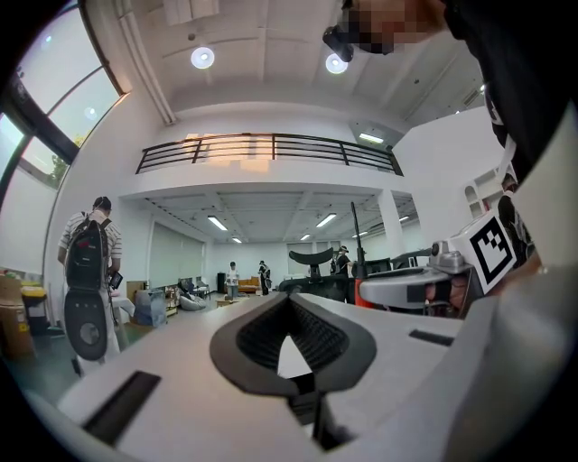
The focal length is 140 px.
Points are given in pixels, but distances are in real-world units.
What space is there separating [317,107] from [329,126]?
63.6cm

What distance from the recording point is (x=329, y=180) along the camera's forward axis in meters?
2.199

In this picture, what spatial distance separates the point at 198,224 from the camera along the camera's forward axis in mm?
4234

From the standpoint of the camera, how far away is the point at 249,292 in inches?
238.29

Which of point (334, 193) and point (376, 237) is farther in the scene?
point (376, 237)

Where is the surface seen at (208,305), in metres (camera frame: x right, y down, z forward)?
(-2.966, 2.825, 4.205)

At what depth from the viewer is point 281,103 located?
2750 millimetres

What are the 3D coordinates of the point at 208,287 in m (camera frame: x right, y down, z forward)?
(-3.640, 2.650, 5.362)

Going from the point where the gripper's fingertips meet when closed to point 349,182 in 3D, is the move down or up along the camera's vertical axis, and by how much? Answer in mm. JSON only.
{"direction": "up", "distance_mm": 883}

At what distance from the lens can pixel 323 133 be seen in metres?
2.956

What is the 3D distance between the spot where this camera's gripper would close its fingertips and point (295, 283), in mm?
901

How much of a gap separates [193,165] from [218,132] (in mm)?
1271

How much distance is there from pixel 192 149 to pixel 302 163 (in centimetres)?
227.0

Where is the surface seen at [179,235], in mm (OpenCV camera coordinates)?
(-3821, 216, 4013)

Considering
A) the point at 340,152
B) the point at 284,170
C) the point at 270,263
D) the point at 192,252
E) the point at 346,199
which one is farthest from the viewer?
the point at 270,263

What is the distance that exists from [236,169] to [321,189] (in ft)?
4.947

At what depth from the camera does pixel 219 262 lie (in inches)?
231.54

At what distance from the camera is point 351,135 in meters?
3.130

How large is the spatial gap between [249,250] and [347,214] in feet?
14.552

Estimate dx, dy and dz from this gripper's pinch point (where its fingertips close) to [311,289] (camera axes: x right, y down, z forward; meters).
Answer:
(0.154, 0.388, 0.830)

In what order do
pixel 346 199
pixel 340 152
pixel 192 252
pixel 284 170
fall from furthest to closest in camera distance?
pixel 192 252 → pixel 346 199 → pixel 340 152 → pixel 284 170

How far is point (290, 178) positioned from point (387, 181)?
209.5 centimetres

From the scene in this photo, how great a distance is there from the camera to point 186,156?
7.111 ft

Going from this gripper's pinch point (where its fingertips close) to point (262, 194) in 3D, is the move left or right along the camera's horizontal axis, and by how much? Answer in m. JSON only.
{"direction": "left", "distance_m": 0.563}

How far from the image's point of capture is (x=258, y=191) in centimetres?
267.8

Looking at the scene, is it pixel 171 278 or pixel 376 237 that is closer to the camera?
pixel 171 278

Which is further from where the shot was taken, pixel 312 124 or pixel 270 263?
pixel 270 263
